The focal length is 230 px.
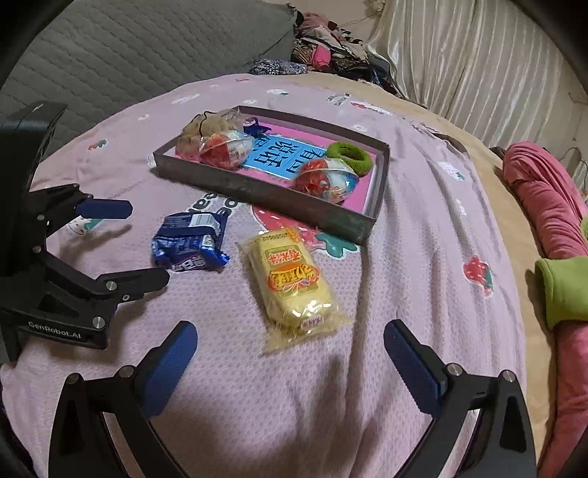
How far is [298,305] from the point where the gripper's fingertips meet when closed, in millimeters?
11

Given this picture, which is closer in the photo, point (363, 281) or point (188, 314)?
point (188, 314)

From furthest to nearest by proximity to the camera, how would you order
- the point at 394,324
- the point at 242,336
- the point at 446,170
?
the point at 446,170 → the point at 242,336 → the point at 394,324

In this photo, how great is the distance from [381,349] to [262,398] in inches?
3.53

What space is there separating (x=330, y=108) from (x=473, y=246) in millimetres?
465

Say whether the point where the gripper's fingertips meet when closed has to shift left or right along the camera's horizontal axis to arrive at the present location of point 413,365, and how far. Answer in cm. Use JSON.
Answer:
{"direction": "right", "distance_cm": 5.0}

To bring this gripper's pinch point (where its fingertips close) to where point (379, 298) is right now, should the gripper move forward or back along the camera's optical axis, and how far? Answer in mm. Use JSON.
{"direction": "forward", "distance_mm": 47}

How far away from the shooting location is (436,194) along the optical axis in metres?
0.304

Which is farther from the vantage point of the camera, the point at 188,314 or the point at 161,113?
the point at 161,113

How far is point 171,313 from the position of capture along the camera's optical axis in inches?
5.75

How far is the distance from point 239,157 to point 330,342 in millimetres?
234

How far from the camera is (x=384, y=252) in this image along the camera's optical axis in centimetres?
21.1

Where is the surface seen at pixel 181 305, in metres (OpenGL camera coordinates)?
(-0.083, -0.037, -0.152)

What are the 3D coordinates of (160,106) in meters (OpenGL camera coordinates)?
(-0.359, 0.410, -0.433)

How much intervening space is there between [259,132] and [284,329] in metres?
0.328

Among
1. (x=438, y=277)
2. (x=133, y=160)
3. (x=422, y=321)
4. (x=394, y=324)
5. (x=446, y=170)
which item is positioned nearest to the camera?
(x=394, y=324)

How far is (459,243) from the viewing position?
240 millimetres

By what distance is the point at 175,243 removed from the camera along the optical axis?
16.6 cm

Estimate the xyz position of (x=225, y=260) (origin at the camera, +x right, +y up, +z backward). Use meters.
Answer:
(-0.052, -0.003, -0.172)

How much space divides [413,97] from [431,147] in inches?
81.84

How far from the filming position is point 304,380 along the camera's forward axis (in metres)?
0.131

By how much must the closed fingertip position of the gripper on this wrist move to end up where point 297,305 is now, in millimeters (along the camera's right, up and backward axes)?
(2, 6, -8)

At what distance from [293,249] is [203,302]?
7.8cm

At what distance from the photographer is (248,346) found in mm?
139

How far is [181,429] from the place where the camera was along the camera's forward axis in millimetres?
96

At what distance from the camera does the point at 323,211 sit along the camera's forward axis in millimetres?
220

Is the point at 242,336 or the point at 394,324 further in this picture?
the point at 242,336
